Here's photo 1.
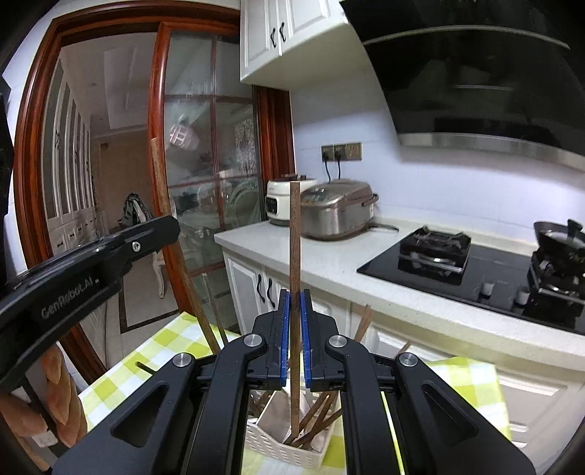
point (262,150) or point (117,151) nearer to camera point (262,150)
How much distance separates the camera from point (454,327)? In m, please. about 0.33 metres
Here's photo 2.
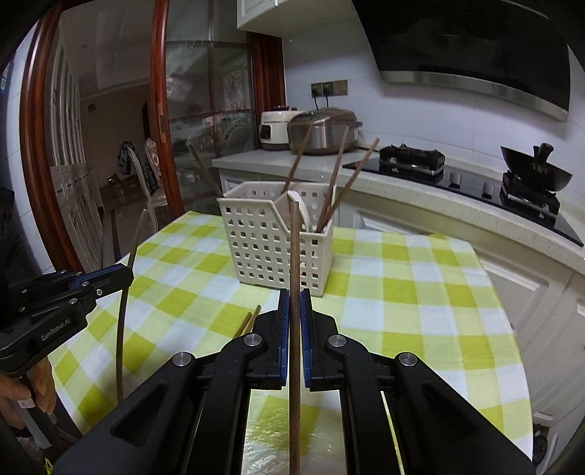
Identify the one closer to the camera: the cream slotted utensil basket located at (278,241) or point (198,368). point (198,368)
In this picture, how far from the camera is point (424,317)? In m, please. about 0.27 metres
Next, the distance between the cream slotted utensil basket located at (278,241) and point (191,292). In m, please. about 0.18 metres
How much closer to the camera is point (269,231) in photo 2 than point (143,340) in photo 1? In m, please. 1.09 metres
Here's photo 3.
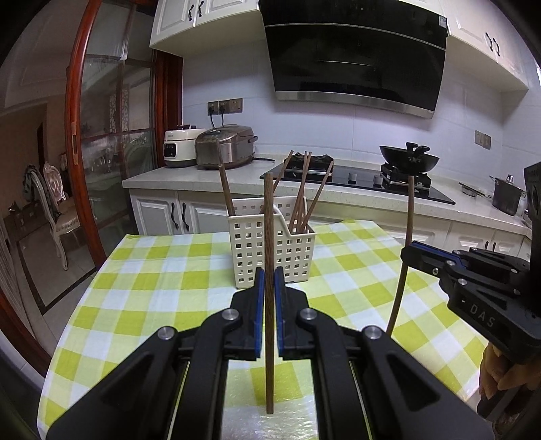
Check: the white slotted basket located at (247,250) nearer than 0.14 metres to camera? nope
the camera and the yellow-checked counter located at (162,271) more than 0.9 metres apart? nope
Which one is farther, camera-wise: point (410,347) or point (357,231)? point (357,231)
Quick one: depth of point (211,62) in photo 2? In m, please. about 0.99 metres
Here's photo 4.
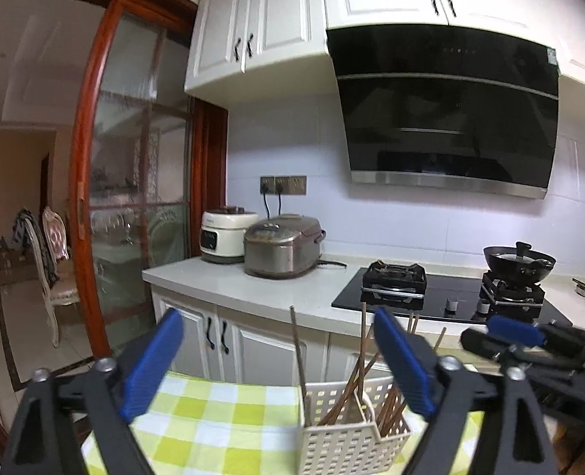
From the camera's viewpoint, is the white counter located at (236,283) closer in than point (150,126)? yep
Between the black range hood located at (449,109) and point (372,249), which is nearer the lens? the black range hood located at (449,109)
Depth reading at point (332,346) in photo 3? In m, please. about 0.06 metres
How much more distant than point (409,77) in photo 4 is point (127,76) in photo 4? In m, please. about 0.15 metres
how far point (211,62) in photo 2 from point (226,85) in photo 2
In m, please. about 0.19 metres
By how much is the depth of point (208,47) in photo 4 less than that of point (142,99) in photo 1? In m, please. 1.88 metres
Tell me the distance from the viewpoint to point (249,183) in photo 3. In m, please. about 0.71 metres
